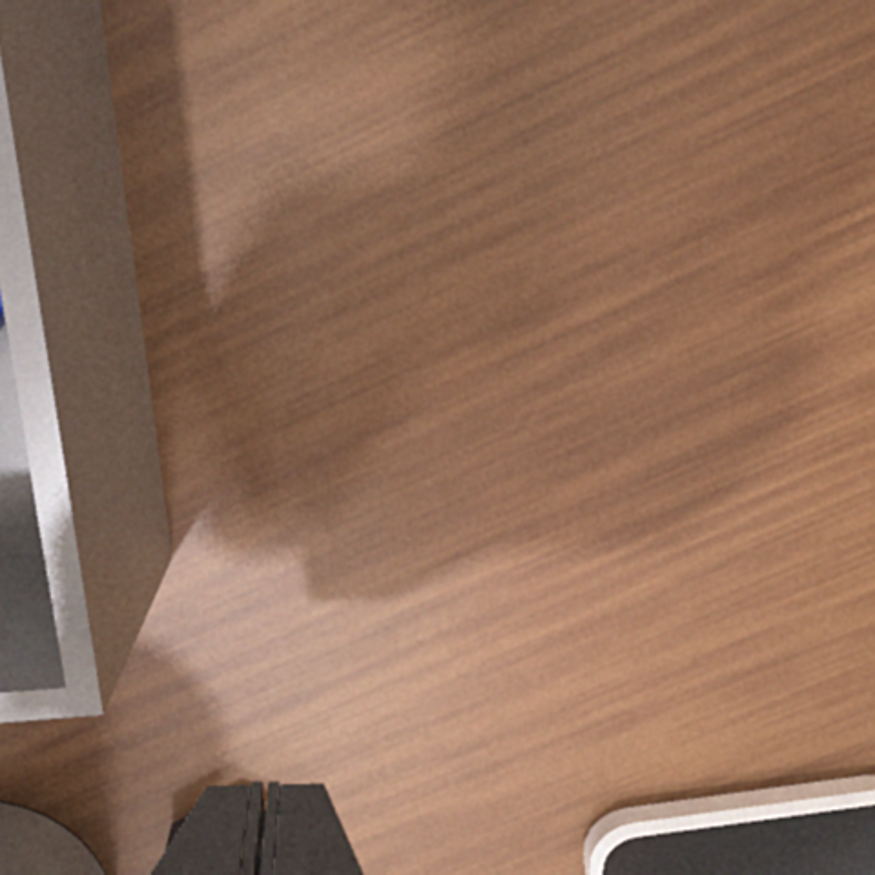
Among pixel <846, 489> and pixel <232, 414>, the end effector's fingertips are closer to pixel <232, 414>.
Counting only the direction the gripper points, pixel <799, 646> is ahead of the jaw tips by 0.060m.
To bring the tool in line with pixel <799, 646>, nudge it right.
